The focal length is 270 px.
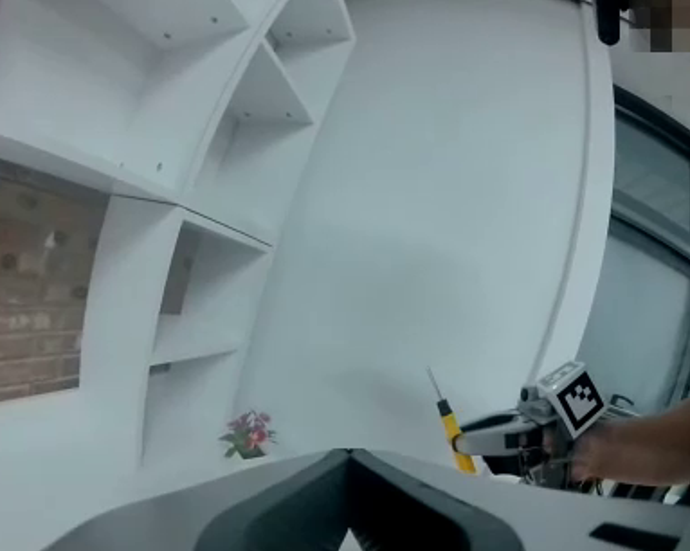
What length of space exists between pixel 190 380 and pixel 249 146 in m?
0.668

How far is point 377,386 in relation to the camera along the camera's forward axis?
0.731 meters

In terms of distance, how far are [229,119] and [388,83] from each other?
0.543 m

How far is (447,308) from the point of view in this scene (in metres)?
0.717

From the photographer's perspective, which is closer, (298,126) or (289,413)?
(298,126)

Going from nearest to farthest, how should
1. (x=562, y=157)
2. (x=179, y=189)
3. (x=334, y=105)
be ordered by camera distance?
(x=179, y=189)
(x=562, y=157)
(x=334, y=105)

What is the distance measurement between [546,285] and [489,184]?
333 mm

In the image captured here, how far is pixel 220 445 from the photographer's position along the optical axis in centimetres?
48.4

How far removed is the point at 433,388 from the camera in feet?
2.280

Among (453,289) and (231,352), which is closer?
(231,352)

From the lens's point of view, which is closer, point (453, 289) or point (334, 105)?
point (453, 289)

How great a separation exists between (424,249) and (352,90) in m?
0.626

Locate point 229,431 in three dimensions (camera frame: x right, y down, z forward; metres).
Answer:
(-0.254, 0.334, 0.504)

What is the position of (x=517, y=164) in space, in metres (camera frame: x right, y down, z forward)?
(0.515, -0.346, 0.722)

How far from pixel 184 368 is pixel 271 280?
373mm

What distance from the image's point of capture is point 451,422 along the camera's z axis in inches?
11.69

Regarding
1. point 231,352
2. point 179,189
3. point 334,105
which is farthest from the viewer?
point 334,105

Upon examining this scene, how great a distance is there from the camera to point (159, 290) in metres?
0.382

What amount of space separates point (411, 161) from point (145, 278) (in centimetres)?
75.2

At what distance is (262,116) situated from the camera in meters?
0.673

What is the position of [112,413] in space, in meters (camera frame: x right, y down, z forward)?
(-0.451, 0.251, 0.385)

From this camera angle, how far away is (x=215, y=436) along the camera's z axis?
58.2cm

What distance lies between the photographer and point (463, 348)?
692 millimetres
